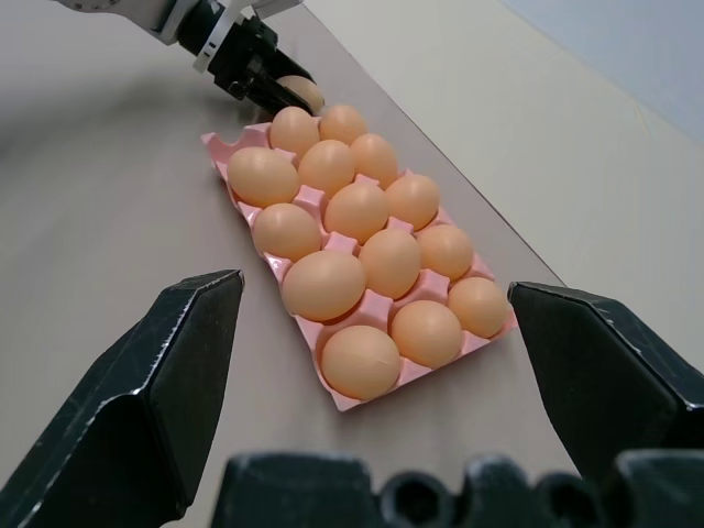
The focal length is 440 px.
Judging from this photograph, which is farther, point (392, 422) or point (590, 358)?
point (392, 422)

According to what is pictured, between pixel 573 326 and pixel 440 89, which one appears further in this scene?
pixel 440 89

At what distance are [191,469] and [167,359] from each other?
2.0 centimetres

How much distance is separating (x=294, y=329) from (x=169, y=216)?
12.6 centimetres

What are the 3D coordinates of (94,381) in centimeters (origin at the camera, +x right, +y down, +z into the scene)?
(-3.5, 1.6, 5.9)

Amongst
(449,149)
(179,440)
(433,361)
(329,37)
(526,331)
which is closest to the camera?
(179,440)

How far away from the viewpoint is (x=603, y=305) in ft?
0.242

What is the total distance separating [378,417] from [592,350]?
0.188 meters

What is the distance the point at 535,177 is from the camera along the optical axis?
0.427 metres

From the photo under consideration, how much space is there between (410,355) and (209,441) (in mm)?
175

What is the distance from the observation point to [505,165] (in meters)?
0.432

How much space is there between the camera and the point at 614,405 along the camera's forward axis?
0.220ft

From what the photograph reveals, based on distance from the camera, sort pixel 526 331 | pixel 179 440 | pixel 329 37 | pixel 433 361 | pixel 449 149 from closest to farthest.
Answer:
pixel 179 440
pixel 526 331
pixel 433 361
pixel 449 149
pixel 329 37

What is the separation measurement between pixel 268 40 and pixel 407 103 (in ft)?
0.580

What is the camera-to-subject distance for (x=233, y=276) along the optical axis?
0.097m

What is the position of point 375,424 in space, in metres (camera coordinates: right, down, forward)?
(0.016, 0.090, 0.242)

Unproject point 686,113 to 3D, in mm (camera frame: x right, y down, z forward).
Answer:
(418, -184, 527)

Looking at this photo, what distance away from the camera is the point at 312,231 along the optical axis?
10.80 inches

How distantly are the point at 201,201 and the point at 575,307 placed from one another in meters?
0.296

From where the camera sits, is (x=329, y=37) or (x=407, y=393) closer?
(x=407, y=393)

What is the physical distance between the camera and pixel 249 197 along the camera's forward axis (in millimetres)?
285

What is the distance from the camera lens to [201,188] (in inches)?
13.22

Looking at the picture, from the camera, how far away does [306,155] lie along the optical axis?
31.7cm
